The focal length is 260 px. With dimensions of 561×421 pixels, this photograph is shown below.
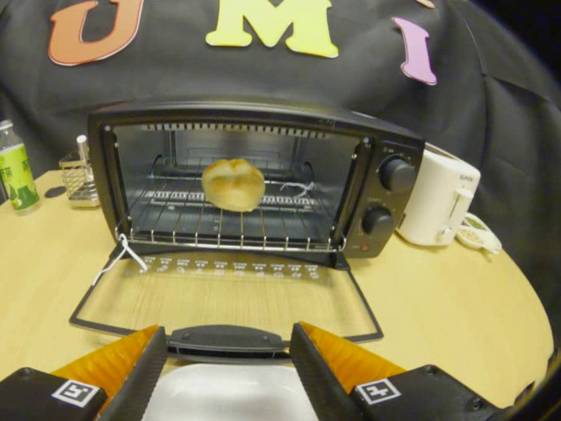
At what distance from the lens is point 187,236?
27.1 centimetres

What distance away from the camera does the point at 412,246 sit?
0.397 metres

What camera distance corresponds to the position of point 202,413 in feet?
0.382

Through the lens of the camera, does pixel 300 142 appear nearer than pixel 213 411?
No

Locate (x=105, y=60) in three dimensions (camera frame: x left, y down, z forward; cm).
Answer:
(38.2, -44.3, 41.4)

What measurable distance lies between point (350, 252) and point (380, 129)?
16.3 centimetres

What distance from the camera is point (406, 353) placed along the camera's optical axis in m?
0.193

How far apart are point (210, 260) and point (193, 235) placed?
0.042 meters

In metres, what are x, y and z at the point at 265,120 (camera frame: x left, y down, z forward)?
(0.009, -0.082, 0.194)

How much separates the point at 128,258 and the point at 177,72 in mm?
496

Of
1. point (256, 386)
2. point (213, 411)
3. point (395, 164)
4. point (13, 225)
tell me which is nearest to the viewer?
point (213, 411)

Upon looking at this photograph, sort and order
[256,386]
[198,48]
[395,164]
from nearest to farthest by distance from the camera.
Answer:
[256,386] → [395,164] → [198,48]

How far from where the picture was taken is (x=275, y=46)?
50.6 centimetres

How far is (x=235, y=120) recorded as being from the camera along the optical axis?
7.49 inches

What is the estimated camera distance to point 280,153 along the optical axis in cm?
43.3

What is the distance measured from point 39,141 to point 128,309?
0.650 meters

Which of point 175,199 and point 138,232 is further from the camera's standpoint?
point 175,199

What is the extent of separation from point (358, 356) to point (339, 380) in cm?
2.2

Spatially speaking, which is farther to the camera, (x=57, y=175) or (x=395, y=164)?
(x=57, y=175)

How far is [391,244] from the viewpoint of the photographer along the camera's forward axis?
1.279ft

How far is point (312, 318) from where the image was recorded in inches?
8.98

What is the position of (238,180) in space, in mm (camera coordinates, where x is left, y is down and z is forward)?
(42, -36, 258)

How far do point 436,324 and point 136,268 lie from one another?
0.359 meters
